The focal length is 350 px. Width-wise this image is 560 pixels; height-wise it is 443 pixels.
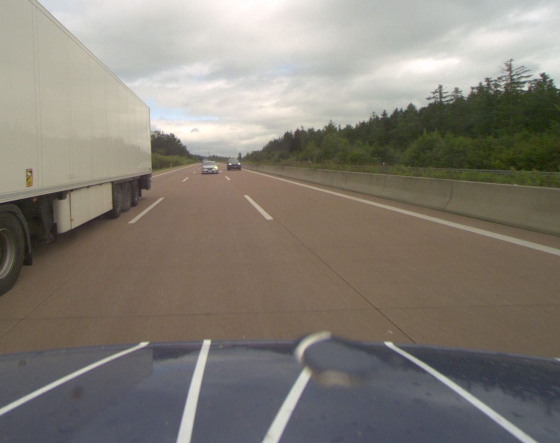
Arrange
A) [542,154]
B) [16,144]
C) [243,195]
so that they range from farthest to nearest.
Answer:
[542,154], [243,195], [16,144]

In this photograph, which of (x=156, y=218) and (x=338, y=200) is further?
(x=338, y=200)

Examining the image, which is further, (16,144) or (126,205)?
(126,205)

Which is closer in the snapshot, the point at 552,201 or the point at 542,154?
the point at 552,201

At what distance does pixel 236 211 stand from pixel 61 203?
591cm

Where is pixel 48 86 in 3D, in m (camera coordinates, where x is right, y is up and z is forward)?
(-3.60, 2.06, 4.66)

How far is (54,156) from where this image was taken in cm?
495

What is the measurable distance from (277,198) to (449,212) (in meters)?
6.05

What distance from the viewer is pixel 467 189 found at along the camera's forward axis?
974cm

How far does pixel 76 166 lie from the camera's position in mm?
5868

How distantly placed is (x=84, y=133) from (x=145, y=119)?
286 inches

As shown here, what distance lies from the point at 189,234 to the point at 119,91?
476 cm

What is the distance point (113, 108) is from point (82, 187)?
126 inches

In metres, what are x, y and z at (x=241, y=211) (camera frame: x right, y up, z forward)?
(-1.27, 0.31, 11.05)

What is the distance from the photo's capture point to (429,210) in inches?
430

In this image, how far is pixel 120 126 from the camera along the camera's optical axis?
356 inches

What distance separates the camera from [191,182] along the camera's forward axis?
2455 centimetres

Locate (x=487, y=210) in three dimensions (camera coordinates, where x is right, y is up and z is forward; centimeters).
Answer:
(448, 34, 913)

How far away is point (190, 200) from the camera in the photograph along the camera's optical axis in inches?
557

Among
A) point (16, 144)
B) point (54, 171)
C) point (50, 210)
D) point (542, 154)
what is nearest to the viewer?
point (16, 144)

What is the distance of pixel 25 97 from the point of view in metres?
3.98

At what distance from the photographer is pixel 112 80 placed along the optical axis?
8052 millimetres

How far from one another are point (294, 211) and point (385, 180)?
4.33 m
